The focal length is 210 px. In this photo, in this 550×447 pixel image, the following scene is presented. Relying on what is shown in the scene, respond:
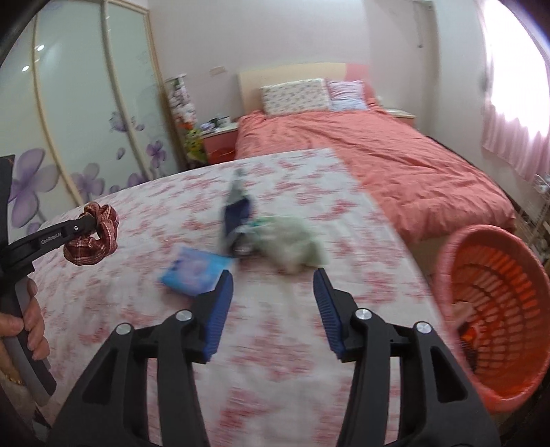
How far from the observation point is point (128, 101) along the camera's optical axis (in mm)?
1237

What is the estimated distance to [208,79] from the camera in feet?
6.03

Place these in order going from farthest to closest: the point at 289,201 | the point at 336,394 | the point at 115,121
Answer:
the point at 115,121 → the point at 289,201 → the point at 336,394

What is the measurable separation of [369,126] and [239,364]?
5.736ft

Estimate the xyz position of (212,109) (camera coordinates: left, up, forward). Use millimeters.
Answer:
(686, 1297, 2069)

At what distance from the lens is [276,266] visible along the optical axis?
216 mm

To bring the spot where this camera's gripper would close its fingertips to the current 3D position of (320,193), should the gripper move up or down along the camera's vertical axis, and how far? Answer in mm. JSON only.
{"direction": "up", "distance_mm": 84}

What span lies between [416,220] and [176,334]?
725 mm

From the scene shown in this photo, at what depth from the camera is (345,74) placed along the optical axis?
5.909ft

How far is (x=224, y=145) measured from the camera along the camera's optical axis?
1991 millimetres

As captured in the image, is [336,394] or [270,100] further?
[270,100]

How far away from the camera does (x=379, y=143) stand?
113.1cm

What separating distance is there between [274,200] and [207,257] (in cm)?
14.1

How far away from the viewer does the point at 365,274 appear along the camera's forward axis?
191 millimetres

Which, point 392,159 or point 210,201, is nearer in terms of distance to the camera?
point 210,201

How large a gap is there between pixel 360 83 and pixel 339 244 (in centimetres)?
242.6

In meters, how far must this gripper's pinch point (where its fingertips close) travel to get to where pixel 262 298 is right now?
0.07

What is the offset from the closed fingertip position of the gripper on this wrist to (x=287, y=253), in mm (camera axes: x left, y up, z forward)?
(-12, 8, 77)

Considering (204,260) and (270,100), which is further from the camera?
(270,100)

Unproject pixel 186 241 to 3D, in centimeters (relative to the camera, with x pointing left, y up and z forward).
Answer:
(11.7, -2.3, 26.7)

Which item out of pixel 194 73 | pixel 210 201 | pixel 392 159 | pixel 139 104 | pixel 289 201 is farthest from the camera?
pixel 194 73

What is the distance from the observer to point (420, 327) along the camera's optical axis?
0.195ft

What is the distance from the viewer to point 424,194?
0.66 meters

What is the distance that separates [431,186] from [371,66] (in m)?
2.10

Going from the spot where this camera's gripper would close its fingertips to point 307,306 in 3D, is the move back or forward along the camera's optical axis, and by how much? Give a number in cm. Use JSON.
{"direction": "forward", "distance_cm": 4.8}

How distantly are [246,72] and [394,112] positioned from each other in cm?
173.9

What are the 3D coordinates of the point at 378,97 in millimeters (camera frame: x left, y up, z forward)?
(-1291, 1568, 2018)
